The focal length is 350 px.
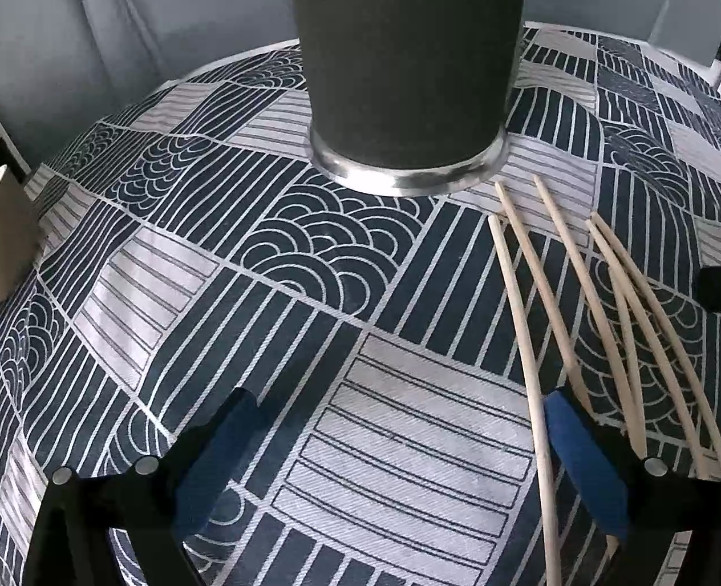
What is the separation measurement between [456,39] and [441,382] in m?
0.126

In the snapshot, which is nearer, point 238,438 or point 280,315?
point 238,438

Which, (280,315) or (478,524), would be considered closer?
(478,524)

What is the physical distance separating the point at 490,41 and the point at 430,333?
0.119 m

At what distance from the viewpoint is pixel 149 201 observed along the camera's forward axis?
0.612 feet

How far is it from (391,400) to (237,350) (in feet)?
0.204

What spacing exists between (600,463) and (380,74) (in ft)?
0.485

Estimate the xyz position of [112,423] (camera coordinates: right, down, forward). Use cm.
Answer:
(-11.0, 5.6, 11.8)

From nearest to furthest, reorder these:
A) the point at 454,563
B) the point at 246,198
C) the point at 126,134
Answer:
1. the point at 454,563
2. the point at 246,198
3. the point at 126,134

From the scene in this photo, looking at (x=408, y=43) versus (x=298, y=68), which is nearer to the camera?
(x=408, y=43)

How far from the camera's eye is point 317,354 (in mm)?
126

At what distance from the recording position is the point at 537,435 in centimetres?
10.1

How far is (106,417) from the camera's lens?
11.9cm

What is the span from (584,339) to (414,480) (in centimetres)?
8.4

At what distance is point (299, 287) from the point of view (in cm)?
14.2

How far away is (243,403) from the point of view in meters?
0.104

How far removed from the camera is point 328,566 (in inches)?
3.45

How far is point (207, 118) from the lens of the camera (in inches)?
8.99

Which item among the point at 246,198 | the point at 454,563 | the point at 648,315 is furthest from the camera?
the point at 246,198

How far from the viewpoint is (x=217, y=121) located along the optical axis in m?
0.223

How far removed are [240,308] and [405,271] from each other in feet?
0.229

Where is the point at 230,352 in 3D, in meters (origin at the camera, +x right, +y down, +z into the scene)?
(-0.051, 0.023, 0.130)

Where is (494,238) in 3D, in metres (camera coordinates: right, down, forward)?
(0.058, -0.024, 0.144)
